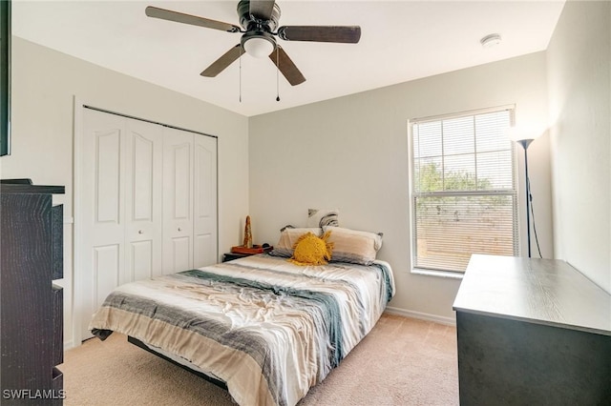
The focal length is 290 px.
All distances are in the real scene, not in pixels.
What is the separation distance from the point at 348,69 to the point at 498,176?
72.3 inches

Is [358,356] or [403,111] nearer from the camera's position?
[358,356]

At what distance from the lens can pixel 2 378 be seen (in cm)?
48

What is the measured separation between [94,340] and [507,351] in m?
3.28

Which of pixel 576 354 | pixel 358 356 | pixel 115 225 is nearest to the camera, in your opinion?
pixel 576 354

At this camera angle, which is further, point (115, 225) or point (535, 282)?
point (115, 225)

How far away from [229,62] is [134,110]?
1.57 metres

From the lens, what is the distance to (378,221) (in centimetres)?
340

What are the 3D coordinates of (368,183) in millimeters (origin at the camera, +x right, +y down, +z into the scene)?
(772, -238, 3471)

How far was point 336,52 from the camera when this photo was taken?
8.50ft

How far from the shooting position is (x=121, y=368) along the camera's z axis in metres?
2.20

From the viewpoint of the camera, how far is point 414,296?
315cm

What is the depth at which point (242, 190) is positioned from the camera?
444 centimetres

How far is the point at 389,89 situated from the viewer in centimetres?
334

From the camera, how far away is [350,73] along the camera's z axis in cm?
301

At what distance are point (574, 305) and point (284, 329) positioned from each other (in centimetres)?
132

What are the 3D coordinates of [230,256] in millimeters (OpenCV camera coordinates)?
(-1047, 754, 3988)

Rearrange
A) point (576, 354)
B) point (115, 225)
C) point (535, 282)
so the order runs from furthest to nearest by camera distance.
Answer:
point (115, 225) > point (535, 282) > point (576, 354)

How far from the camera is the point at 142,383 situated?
201 cm

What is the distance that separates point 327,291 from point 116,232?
2.25m

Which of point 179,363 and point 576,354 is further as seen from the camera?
point 179,363

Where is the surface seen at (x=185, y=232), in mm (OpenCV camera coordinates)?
(-1513, 368, 3604)

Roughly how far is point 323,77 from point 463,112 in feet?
4.97
